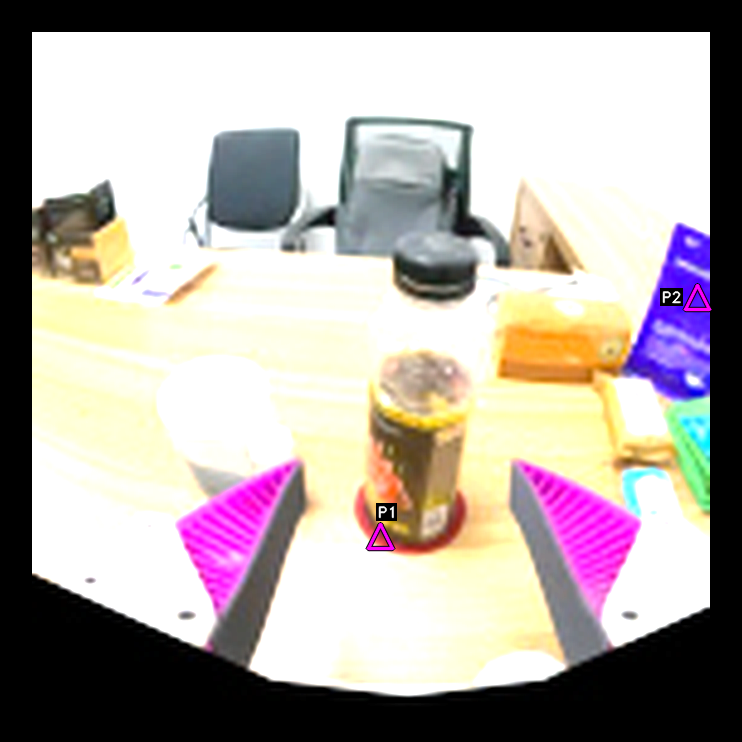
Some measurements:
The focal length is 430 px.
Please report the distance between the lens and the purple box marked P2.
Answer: around 37.1 cm
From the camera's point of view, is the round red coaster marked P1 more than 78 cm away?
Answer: no
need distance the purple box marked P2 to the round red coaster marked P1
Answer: around 41.6 cm
